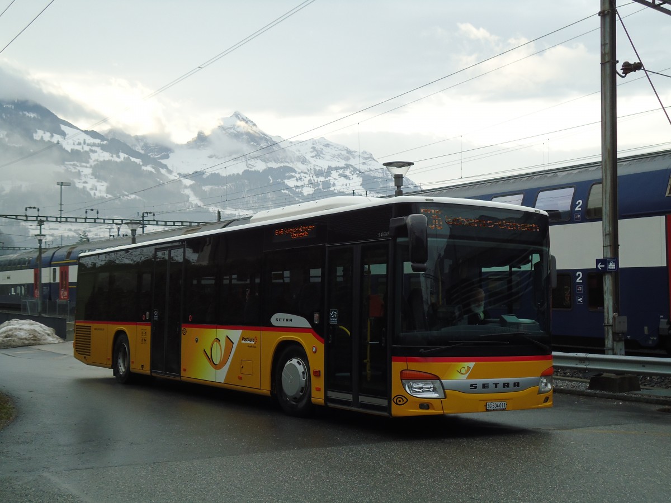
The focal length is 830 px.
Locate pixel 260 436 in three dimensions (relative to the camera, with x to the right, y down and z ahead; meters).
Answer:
(-0.87, 2.15, 9.63)

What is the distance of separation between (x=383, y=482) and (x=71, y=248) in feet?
159

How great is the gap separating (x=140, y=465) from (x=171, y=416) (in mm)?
3862

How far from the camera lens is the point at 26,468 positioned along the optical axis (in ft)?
26.0

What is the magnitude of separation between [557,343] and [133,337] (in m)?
9.86

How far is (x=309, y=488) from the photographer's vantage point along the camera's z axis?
6.80 meters

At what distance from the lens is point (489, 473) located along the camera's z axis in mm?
7328

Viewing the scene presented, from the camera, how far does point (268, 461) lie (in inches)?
313

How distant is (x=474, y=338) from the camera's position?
9.51 metres

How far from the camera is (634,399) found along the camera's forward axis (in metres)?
13.2

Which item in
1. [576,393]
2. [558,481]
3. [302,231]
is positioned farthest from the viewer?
[576,393]

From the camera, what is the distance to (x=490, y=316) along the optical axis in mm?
9703

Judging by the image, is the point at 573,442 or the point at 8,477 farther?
the point at 573,442

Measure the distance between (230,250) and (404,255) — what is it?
451 cm

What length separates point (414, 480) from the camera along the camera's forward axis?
23.2ft

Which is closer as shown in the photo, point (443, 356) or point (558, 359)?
point (443, 356)

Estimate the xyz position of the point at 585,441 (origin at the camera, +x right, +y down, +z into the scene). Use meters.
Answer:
(2.73, 2.07, 9.05)

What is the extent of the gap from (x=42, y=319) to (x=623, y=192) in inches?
1049

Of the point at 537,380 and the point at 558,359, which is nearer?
the point at 537,380

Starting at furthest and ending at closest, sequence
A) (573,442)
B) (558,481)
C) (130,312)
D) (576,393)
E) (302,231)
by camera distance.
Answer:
(130,312)
(576,393)
(302,231)
(573,442)
(558,481)

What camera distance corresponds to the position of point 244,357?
12.7 m

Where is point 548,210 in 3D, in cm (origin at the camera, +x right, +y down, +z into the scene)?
(512, -99, 1997)

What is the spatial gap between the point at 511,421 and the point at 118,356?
31.5 ft
